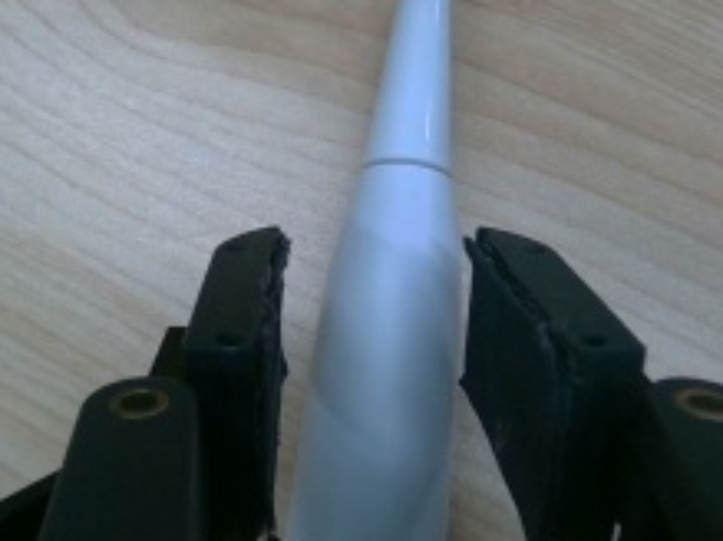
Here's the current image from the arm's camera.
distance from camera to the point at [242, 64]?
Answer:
14.3 centimeters or so.
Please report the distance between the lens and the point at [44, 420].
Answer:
I'd estimate 12.8 centimeters.
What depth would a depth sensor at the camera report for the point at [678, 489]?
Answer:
6.3 centimeters or so.
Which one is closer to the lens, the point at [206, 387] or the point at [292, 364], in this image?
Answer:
the point at [206, 387]
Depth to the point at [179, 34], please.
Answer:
The camera is 14.4 centimeters from the point at [179, 34].
